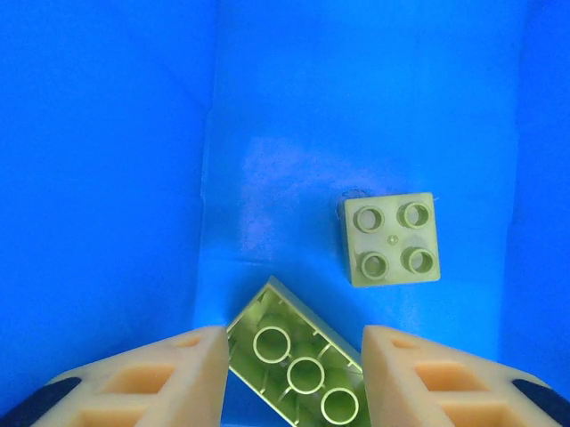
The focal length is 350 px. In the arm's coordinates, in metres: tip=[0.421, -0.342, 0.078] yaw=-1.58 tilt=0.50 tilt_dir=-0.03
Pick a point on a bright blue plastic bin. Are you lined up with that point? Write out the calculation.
Bright blue plastic bin: at (107, 178)
Spot straight below the gripper: (293, 319)
Error right in the image ≈ -0.041 m
Error up in the image ≈ 0.042 m
Image right, in the arm's axes = (cos(yaw), sin(yaw)) = (cos(-1.58), sin(-1.58)) = (-0.009, -1.000)
Image up, in the arm's axes = (-sin(yaw), cos(yaw)) = (1.000, -0.009)
Move = error right · image right + error up · image up = -0.041 · (-0.009, -1.000) + 0.042 · (1.000, -0.009) = (0.042, 0.041) m
Target = tip + move = (0.421, -0.342) + (0.042, 0.041) = (0.463, -0.301) m
Distance to move = √(0.042² + 0.041²) = 0.059 m
Lined up (within 0.02 m)? 0.059 ≥ 0.02, so no
